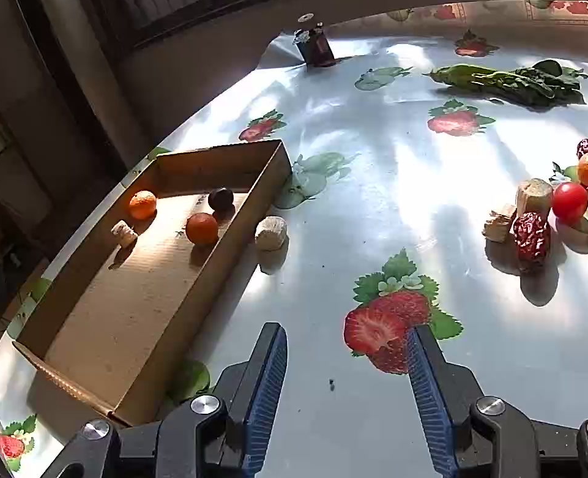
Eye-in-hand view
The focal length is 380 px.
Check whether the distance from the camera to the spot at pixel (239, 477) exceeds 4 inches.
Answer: Nope
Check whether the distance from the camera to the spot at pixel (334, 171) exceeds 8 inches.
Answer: Yep
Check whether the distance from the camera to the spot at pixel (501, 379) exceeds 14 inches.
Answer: Nope
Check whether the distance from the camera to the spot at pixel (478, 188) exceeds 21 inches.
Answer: Nope
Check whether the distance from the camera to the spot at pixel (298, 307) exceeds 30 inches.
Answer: Nope
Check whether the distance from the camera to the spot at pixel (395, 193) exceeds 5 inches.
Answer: Yep
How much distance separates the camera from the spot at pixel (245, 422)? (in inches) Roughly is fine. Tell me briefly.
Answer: The camera is separated from the spot at pixel (245, 422) by 3 inches.
